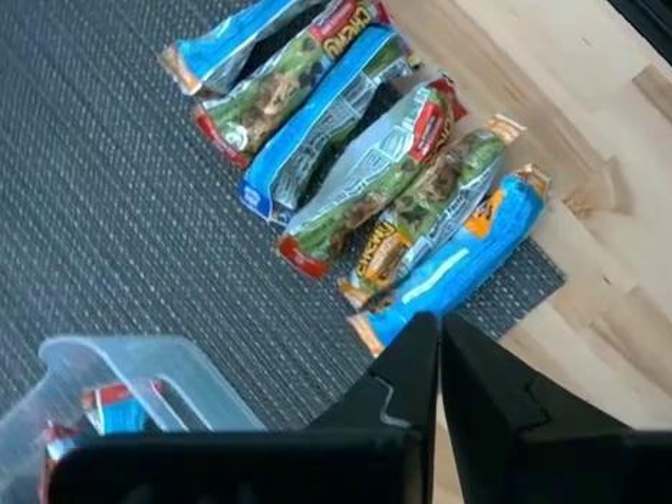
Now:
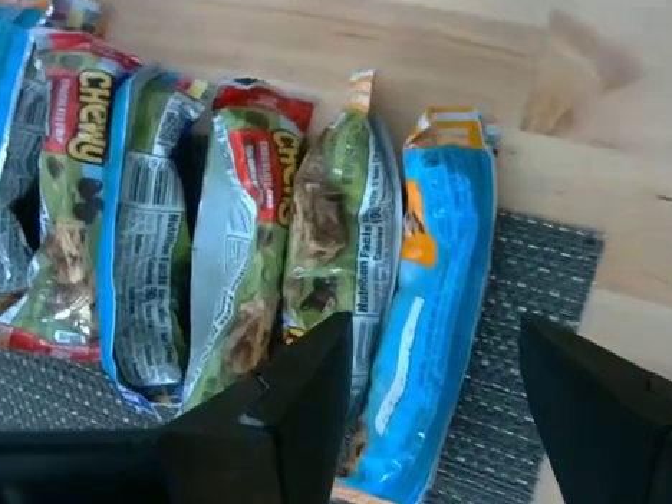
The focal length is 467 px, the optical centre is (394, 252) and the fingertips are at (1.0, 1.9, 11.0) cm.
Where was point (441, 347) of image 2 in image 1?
[466, 278]
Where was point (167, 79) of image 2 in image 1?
[402, 43]
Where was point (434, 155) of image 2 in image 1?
[523, 186]
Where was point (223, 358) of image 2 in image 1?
[344, 213]
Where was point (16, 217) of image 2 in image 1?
[251, 50]
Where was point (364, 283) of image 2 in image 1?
[438, 224]
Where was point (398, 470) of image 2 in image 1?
[403, 324]
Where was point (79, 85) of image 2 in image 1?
[354, 12]
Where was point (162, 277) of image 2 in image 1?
[318, 145]
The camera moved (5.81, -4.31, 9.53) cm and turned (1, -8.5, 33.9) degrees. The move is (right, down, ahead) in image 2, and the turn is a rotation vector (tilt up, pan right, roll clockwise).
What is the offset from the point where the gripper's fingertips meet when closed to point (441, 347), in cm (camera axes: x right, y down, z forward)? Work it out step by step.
In image 1: (466, 278)
Lens distortion: small
Without the rotation = (466, 278) rotated by (-1, 8.5, -33.9) degrees = (540, 220)
Disparity in y = 220 − 347 = -127 px
Pixels from centre = 220 − 252 = -32 px
Depth = (focal length × move down − pixels from centre × move ahead) / disparity = (467 × (-4.31) − (-32) × 9.53) / (-127) = (-2012.77 − (-304.96)) / (-127) = -1707.81 / (-127) = 13.4 cm
Right of the camera = (x − centre x) × depth / focal length = (441 − 394) × 13.4 / 467 = 1.3 cm
Down from the camera = (y − centre y) × depth / focal length = (347 − 252) × 13.4 / 467 = 2.7 cm
From the fingertips = (right, down, depth) − fingertips = (1.3, 2.7, 13.4) − (1.0, 1.9, 11.0) = (0.3, 0.8, 2.4) cm
Between the fingers? no
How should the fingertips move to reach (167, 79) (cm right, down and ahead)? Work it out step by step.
In image 1: (402, 43)
Lens distortion: small
Without the rotation = (402, 43) rotated by (-1, 8.5, -33.9) degrees = (353, 64)
Disparity in x = 353 − 167 = 186 px
Pixels from centre = 353 − 394 = -41 px
Depth = (focal length × move right − pixels from centre × move ahead) / disparity = (467 × 5.81 − (-41) × 9.53) / 186 = (2713.27 − (-390.73)) / 186 = 3104 / 186 = 16.7 cm
Right of the camera = (x − centre x) × depth / focal length = (167 − 394) × 16.7 / 467 = -8.1 cm
Down from the camera = (y − centre y) × depth / focal length = (79 − 252) × 16.7 / 467 = -6.2 cm
From the fingertips = (right, down, depth) − fingertips = (-8.1, -6.2, 16.7) − (1.0, 1.9, 11.0) = (-9.1, -8.1, 5.7) cm
Between the fingers? no
